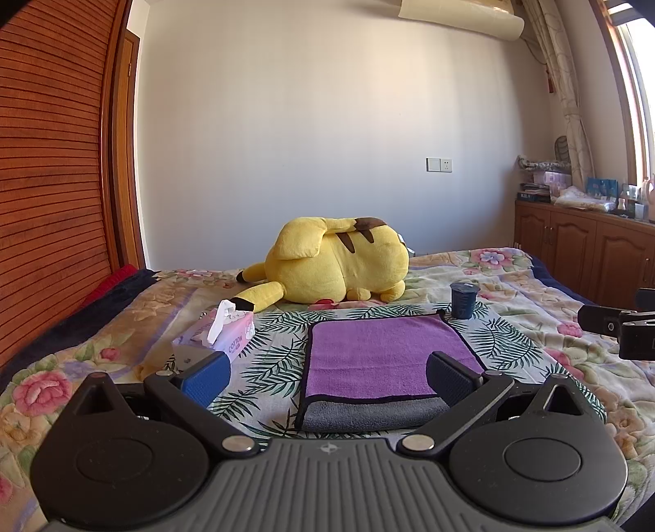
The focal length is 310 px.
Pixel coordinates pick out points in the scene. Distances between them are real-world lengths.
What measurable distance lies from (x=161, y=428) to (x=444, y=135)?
1.956 meters

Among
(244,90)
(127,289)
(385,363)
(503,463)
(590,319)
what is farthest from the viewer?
(244,90)

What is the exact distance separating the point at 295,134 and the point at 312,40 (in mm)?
643

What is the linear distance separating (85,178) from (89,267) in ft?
0.849

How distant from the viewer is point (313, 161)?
1.651m

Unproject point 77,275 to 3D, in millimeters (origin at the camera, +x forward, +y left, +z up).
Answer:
(608, 675, 22)

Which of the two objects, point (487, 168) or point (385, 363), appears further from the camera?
point (487, 168)

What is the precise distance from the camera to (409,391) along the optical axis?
39.0 cm

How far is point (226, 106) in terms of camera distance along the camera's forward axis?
1513 mm

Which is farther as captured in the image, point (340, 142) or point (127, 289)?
point (340, 142)

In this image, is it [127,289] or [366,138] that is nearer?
[127,289]

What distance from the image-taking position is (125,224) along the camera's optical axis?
1495mm

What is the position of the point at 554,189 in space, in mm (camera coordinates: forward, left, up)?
(1376, -1319, 555)

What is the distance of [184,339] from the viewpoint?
443 mm

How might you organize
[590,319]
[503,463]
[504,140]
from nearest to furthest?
[503,463] → [590,319] → [504,140]

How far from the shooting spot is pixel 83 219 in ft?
2.062

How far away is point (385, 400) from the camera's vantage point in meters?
0.364

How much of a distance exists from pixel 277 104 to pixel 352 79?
0.464 meters

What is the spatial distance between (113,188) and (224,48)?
132.7 cm

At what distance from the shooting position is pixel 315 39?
1.399 metres

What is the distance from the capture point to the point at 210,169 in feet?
5.355

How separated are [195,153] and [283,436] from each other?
1765mm

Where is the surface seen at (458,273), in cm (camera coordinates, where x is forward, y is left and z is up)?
(96.4, -43.1, 3.3)
